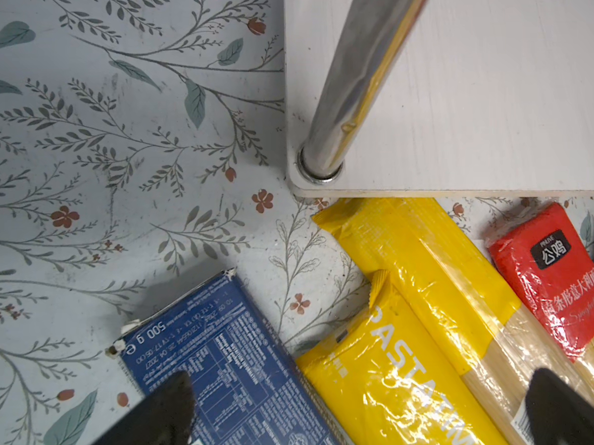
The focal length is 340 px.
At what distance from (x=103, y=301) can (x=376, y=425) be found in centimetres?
19.6

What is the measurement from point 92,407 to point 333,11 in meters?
0.291

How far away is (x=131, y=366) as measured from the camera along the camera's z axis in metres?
0.221

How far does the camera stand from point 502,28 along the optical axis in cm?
25.7

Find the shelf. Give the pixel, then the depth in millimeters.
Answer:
(530, 91), 249 millimeters

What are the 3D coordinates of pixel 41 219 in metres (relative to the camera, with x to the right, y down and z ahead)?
(-0.163, -0.004, 0.260)

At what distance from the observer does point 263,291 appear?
265 mm

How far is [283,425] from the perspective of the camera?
0.219 metres

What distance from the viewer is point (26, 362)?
0.245 meters

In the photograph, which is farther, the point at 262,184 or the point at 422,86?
the point at 262,184

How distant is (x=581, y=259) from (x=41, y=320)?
0.407 meters

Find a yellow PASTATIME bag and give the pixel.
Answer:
(399, 395)

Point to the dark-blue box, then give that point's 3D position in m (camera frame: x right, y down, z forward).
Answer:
(252, 395), at (-0.023, 0.096, 0.221)

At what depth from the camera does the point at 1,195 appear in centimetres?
26.0

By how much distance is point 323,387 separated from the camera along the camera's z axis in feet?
0.792

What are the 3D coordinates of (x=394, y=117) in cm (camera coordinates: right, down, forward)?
(7.1, -7.1, 23.0)

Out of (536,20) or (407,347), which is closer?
(407,347)

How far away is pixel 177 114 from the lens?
0.282 metres

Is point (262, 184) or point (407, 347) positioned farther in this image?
point (262, 184)

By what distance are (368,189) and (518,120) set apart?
0.144 metres
